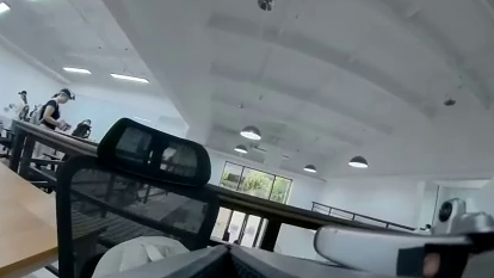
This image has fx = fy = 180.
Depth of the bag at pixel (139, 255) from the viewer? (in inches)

14.4 in

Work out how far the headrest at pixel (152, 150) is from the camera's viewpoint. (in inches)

22.2 in

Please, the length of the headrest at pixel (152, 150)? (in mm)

347 mm

